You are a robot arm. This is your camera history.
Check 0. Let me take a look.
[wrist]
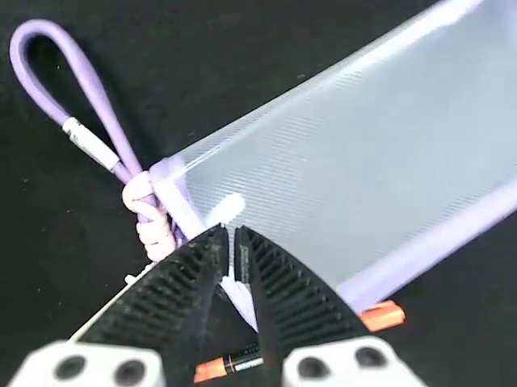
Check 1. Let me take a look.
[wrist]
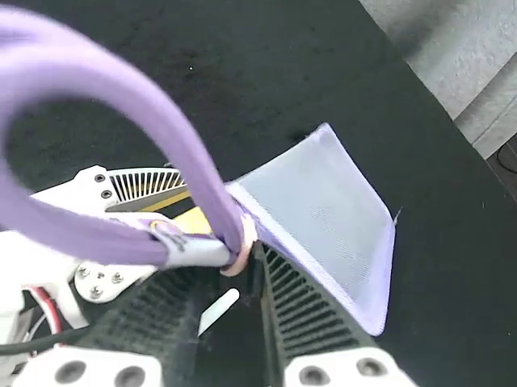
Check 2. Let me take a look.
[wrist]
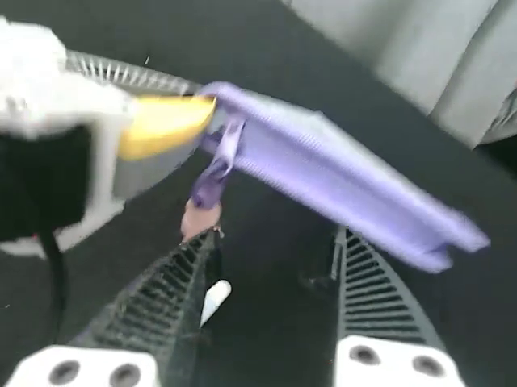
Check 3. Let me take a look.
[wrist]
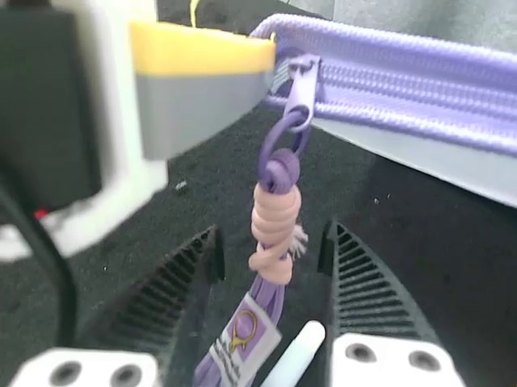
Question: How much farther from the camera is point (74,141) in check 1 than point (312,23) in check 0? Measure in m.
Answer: 0.165 metres.

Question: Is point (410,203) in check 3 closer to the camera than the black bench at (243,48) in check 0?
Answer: No.

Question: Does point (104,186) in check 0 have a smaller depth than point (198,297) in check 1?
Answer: No.

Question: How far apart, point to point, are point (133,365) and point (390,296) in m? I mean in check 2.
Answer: Around 0.064 metres.

